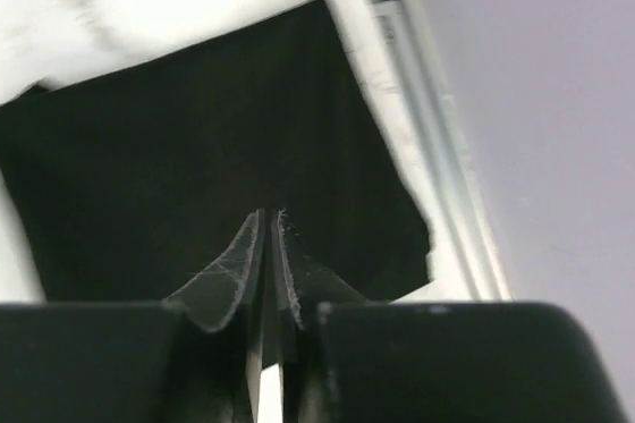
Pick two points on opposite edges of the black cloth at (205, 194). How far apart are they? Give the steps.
Real size ≈ 23.7 cm
Edge pixels: (31, 249), (383, 140)
Size in pixels = √((383 − 31)² + (249 − 140)²) = 368 px
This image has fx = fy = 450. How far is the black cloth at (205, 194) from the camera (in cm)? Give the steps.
Depth = focal length × real size ÷ size in pixels = 450 × 23.7 ÷ 368 = 29.0 cm
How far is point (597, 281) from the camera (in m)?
0.297
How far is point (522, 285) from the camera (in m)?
0.340
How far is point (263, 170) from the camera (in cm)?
28.7
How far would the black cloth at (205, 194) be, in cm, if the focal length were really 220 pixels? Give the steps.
Depth = focal length × real size ÷ size in pixels = 220 × 23.7 ÷ 368 = 14.2 cm
